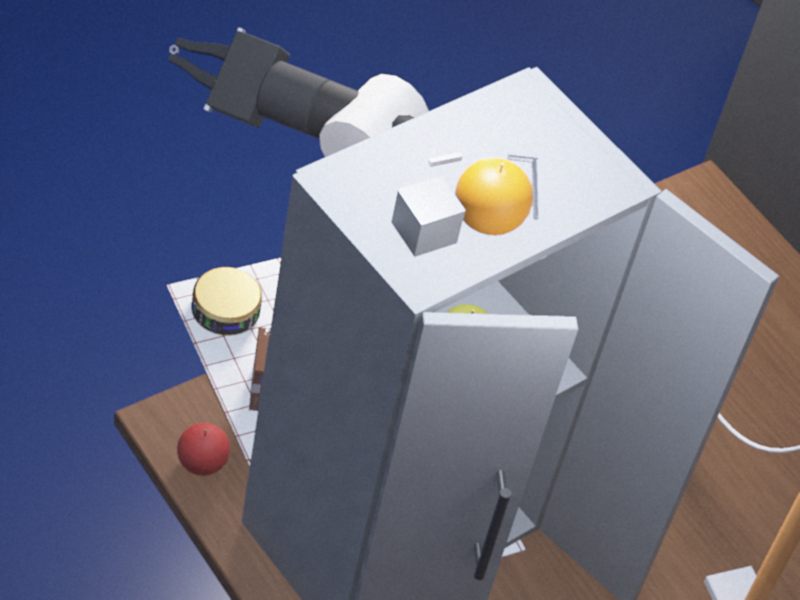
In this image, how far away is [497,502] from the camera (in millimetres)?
1949

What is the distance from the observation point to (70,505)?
306.7cm

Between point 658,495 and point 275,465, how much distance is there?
40.5 cm

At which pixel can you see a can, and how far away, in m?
(226,301), 2.460 m

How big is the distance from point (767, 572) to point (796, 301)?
1.695 ft

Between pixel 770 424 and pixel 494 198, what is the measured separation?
82.9 cm

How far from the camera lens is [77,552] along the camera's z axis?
3017 mm

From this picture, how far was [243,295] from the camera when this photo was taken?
247.0 cm

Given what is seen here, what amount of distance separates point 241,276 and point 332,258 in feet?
2.08

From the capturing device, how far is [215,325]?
8.049 ft

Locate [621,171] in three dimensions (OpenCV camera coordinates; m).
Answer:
(0.209, -0.121, 1.929)

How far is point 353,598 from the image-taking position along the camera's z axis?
7.068ft

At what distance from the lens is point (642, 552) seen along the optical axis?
2229 millimetres

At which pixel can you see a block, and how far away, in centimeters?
[427,216], 179.7 centimeters

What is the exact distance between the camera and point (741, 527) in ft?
7.88

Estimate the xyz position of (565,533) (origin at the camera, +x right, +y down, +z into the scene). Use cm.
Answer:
(18.7, 26.4, 231.8)

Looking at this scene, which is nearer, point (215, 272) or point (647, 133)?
point (215, 272)

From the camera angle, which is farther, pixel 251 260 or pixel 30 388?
pixel 251 260
